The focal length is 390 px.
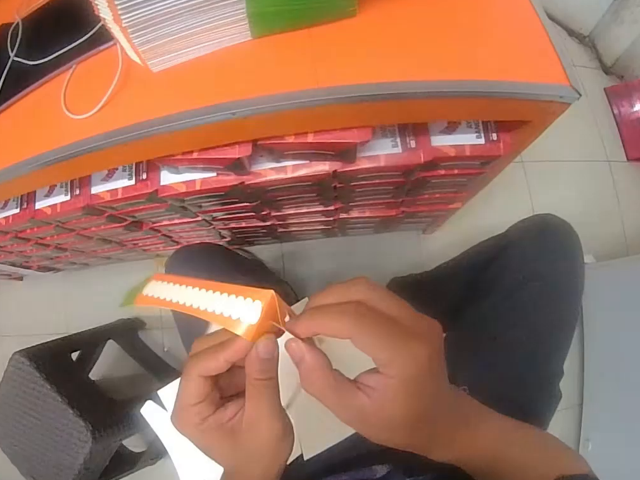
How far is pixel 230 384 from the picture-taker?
10.97 inches

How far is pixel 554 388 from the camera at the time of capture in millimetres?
452

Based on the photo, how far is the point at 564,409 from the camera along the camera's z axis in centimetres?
92.9

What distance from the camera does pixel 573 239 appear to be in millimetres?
553

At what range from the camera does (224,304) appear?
250mm

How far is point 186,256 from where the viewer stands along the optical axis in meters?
0.633

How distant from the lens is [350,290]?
0.813 ft

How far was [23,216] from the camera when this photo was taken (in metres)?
0.502
